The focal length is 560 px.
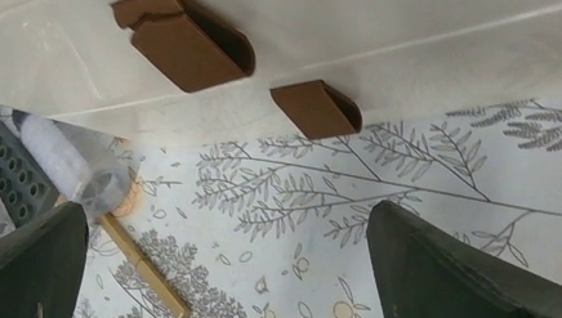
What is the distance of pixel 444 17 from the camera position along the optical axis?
0.144m

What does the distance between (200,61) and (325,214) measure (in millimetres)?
124

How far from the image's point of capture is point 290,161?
10.28 inches

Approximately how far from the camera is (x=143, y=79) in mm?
185

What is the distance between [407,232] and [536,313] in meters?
0.044

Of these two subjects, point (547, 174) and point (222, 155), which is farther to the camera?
point (222, 155)

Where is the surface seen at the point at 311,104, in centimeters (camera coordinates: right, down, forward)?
(1.0, -1.9, 19.8)

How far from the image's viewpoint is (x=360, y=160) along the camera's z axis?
0.801 feet

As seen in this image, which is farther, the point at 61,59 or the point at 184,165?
the point at 184,165

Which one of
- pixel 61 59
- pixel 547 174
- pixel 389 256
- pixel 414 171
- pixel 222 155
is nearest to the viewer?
pixel 389 256

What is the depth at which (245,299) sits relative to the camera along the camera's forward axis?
0.857ft

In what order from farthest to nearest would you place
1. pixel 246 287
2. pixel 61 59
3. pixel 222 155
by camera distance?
1. pixel 222 155
2. pixel 246 287
3. pixel 61 59

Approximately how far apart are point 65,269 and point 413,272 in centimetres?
7.8

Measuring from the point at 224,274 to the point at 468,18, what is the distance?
171 millimetres

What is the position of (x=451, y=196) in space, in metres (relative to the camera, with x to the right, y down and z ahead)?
(0.065, 0.014, 0.223)

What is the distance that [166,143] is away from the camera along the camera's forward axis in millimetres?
290

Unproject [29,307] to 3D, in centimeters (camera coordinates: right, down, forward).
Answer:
(-4.8, 2.9, 10.3)

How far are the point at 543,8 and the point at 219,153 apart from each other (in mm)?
174

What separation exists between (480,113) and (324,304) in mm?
100

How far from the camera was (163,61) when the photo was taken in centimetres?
14.1

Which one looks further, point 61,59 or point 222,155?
point 222,155

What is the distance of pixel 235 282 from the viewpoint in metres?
0.265

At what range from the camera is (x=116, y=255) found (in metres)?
0.307
